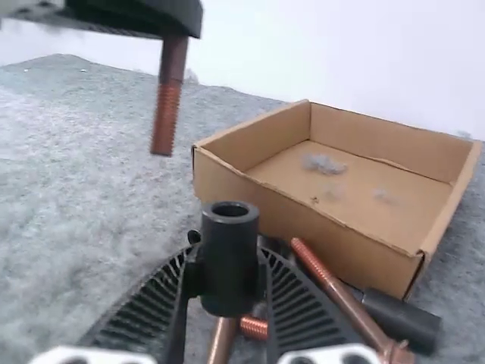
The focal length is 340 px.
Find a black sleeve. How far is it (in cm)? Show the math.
Position in the image: (228, 227)
Edge pixels: (228, 201), (228, 317)
Apparent size = 317 - 201 = 116 px
Physical size ~ 3.7 cm
Distance from the camera = focal length * physical size / apparent size = 340 * 3.7 / 116 = 10.8 cm
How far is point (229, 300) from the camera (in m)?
0.107
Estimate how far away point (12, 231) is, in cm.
22.3
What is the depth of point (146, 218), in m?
0.231
